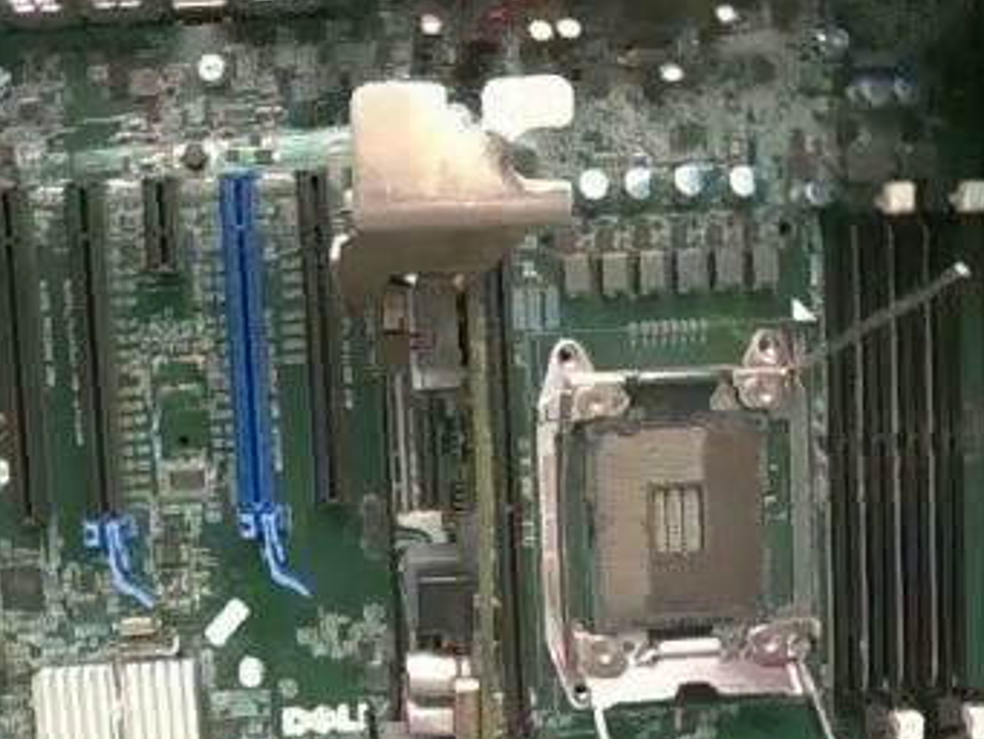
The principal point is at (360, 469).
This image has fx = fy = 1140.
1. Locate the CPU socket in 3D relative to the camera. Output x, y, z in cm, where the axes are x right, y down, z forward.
(8.7, 3.2, 31.5)
